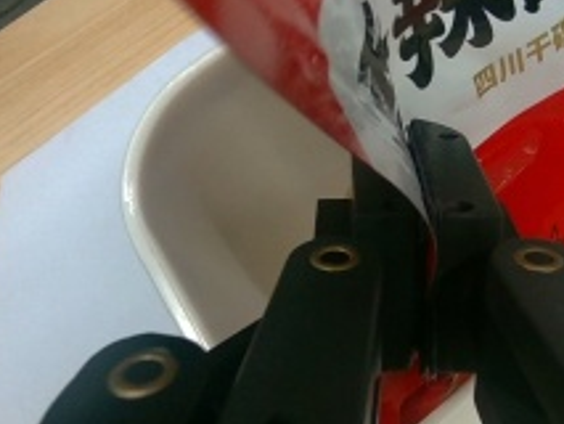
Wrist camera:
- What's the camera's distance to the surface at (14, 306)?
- ~9 inches
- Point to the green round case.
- This photo doesn't show any green round case.
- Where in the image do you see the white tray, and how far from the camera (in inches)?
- (191, 162), 5 inches
